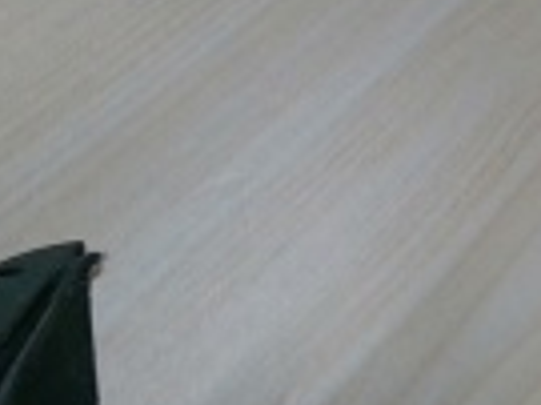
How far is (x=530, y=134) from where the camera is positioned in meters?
0.168

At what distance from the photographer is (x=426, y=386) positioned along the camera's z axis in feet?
0.448

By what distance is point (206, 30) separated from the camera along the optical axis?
0.577 ft

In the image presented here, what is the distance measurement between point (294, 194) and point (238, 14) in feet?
0.148

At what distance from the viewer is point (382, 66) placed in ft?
0.573

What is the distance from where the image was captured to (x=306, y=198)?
0.509ft

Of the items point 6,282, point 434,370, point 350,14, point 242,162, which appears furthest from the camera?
point 350,14

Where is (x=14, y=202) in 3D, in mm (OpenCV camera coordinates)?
(-43, 0, 150)

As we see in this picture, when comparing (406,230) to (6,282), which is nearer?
(6,282)

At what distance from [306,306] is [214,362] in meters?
0.018

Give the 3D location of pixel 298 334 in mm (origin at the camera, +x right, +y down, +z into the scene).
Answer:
(5, 21, 140)

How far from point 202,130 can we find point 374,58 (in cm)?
4.0

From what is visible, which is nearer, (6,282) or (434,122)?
(6,282)

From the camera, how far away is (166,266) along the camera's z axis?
0.145 m

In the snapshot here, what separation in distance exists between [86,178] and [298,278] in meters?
0.041

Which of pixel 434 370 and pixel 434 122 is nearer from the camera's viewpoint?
pixel 434 370

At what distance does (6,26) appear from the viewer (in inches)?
6.78

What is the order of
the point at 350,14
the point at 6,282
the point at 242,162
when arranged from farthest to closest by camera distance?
the point at 350,14 > the point at 242,162 > the point at 6,282

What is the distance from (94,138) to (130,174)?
0.010 metres

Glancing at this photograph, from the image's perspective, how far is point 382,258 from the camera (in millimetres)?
149

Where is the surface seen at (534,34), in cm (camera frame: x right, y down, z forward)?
(5.7, -3.6, 18.4)

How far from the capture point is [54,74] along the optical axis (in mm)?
166
